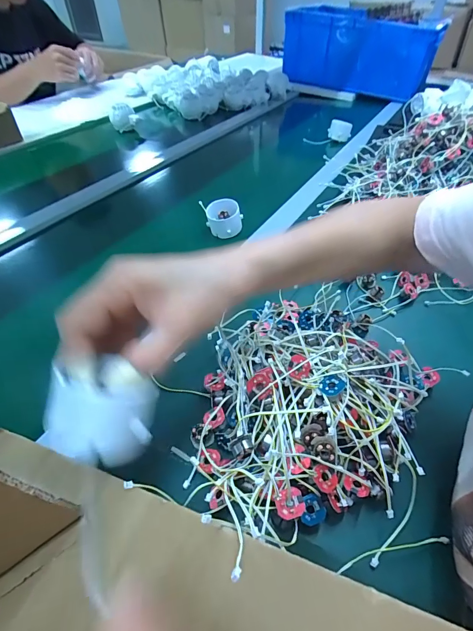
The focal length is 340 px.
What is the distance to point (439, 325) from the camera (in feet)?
1.36

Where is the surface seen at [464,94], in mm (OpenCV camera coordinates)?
(604, -579, 910)

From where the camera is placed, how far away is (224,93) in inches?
43.04

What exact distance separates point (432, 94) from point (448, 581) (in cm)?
115.4

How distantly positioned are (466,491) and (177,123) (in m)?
1.15

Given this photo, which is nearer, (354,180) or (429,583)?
(429,583)

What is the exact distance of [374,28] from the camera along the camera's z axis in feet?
3.54

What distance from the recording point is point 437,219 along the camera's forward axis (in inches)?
10.38

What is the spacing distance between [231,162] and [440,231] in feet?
2.73

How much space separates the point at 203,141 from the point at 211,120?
0.20 metres

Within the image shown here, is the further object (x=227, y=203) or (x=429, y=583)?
(x=227, y=203)

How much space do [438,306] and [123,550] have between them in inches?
16.23

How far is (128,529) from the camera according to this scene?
0.660 ft

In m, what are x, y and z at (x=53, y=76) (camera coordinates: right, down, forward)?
(-0.559, -0.728, 1.123)

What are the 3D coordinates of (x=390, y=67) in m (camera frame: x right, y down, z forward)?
(0.501, -0.796, 1.130)

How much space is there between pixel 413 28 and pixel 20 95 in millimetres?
1229

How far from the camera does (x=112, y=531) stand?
0.653 ft

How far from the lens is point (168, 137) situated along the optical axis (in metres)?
0.98

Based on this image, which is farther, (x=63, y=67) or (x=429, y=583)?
(x=63, y=67)

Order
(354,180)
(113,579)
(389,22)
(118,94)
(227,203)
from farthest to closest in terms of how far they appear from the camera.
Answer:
(118,94)
(389,22)
(354,180)
(227,203)
(113,579)

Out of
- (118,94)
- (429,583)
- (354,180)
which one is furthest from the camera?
(118,94)

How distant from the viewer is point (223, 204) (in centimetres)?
54.1

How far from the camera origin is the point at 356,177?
1.988ft
